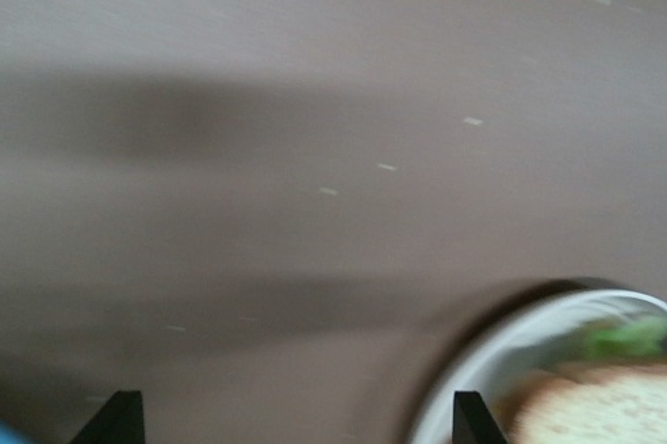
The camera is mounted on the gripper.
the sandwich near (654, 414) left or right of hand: Right.
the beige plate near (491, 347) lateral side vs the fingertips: Right.
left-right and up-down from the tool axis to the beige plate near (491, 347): 96 mm right, then 26 mm down.
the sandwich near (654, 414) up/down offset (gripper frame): 54 mm down.
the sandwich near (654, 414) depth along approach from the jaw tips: 95 mm.
